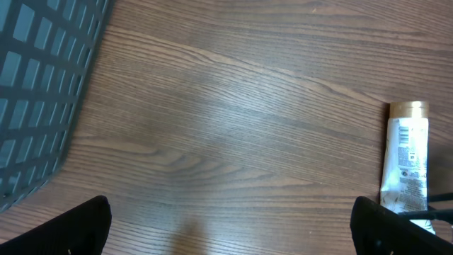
For the fingertips to be even with the grey plastic basket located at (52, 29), the arm must advance 15 cm.
Along the tool axis, the white tube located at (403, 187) sits beyond the tool tip by 20 cm.
The alignment correction needed for the grey plastic basket in the tool frame is 15 cm left and 6 cm up.
Taken left-right from the claw, the white tube is located 27 cm right.
